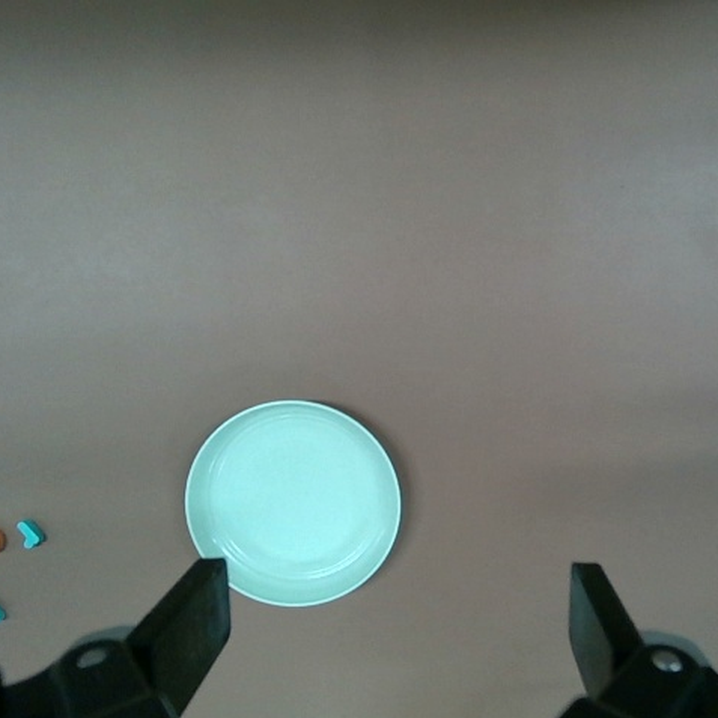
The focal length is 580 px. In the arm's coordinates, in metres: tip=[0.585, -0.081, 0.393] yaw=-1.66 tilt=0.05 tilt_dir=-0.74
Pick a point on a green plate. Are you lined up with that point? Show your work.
Green plate: at (292, 503)
Spot straight below the gripper: (416, 393)
Gap right in the picture: about -0.121 m
Gap up in the picture: about -0.104 m
Picture right, in the arm's axes = (cos(yaw), sin(yaw)) = (cos(-1.66), sin(-1.66)) = (-0.089, -0.996)
Picture up, in the arm's axes = (-sin(yaw), cos(yaw)) = (0.996, -0.089)
Move = gap right * picture right + gap up * picture up = -0.121 * (-0.089, -0.996) + (-0.104) * (0.996, -0.089) = (-0.093, 0.130) m
New position = tip + move = (0.585, -0.081) + (-0.093, 0.130) = (0.492, 0.049) m
Distance to move = sqrt((-0.093)^2 + 0.130^2) = 0.160 m
Lined up (within 0.02 m)? 0.160 >= 0.02, so no
